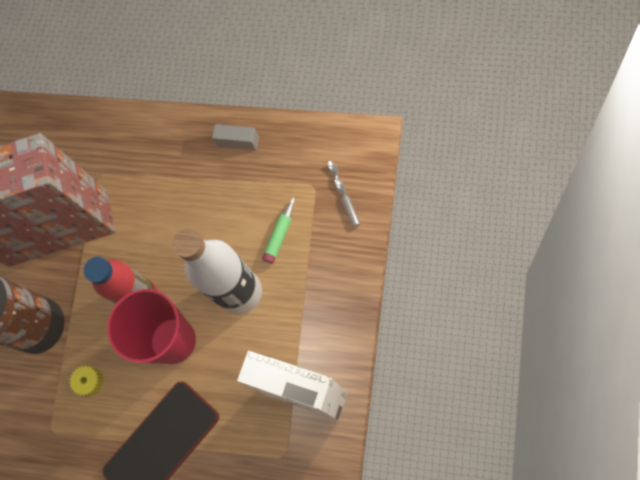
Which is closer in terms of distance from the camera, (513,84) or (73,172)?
(73,172)

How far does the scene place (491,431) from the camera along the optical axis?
5.725ft

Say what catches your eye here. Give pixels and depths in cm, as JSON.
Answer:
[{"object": "phone", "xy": [164, 437], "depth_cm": 98.8}, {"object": "gear", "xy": [86, 381], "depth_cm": 102.9}]

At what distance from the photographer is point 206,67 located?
2.093 m

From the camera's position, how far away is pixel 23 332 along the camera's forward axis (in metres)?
0.969

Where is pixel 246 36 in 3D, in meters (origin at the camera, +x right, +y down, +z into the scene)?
(-0.192, -0.532, 2.102)

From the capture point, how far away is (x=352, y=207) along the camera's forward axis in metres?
1.039

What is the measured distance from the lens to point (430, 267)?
1.864 metres

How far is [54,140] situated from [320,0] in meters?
1.143

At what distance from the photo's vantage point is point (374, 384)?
1.807 m

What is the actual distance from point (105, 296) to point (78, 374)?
5.25 inches

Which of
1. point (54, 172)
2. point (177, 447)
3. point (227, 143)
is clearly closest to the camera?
point (54, 172)

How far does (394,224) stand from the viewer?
75.00 inches

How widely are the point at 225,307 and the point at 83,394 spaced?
212 millimetres

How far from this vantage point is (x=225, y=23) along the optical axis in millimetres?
2122

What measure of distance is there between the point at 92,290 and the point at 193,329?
0.153 meters

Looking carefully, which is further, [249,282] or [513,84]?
[513,84]

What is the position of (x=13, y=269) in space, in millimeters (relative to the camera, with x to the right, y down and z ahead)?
(-416, 40, 1091)
